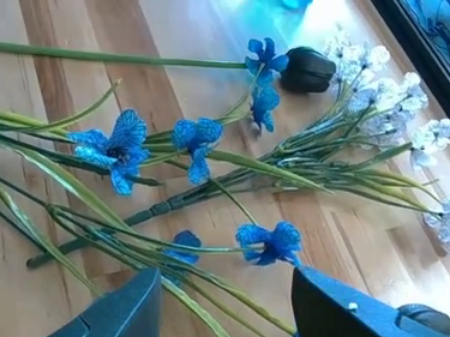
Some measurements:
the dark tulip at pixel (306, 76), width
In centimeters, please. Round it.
4 cm

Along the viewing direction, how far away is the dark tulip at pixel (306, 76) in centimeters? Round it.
Depth: 31 cm.

